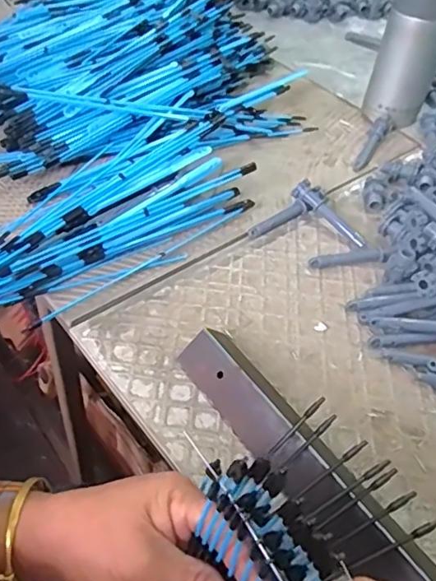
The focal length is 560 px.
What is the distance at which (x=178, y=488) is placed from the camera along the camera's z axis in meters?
0.29

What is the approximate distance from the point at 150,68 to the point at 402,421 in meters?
0.47

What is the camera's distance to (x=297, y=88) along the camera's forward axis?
2.419ft

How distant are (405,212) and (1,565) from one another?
1.506 ft

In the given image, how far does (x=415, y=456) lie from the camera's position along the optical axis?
0.42 metres

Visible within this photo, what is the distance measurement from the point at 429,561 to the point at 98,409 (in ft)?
2.32

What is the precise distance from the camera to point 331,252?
55.3 centimetres

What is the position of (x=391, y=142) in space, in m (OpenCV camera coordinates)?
(0.199, -0.174, 0.688)

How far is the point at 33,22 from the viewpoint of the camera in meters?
0.69

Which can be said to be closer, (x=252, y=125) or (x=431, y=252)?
(x=431, y=252)

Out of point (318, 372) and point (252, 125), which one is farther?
point (252, 125)

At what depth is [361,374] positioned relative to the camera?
18.17 inches

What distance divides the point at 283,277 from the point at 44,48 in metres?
0.38

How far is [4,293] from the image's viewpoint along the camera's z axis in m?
0.45

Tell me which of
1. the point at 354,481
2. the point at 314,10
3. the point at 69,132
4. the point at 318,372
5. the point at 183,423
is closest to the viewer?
the point at 354,481

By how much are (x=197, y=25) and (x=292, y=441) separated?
515mm

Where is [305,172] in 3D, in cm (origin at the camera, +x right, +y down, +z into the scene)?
(9.5, -13.2, 64.2)

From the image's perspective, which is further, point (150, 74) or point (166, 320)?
point (150, 74)

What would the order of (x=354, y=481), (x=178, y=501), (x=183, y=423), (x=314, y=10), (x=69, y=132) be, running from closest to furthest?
1. (x=178, y=501)
2. (x=354, y=481)
3. (x=183, y=423)
4. (x=69, y=132)
5. (x=314, y=10)

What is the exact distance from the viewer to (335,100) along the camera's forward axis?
0.74m

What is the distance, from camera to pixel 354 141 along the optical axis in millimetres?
687

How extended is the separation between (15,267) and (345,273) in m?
0.30

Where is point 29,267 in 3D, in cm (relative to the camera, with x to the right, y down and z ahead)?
(-16.3, -2.0, 46.7)
